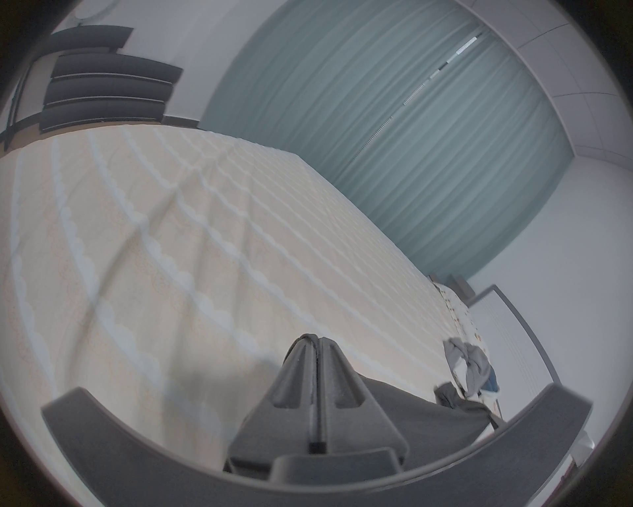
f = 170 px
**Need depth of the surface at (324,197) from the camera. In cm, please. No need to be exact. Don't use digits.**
Seventy-one centimetres

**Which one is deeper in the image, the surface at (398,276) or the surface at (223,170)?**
The surface at (398,276)

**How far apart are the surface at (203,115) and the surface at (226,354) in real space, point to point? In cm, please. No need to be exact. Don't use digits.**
Two hundred forty-six centimetres

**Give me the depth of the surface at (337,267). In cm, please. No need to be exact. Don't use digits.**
Thirty-seven centimetres

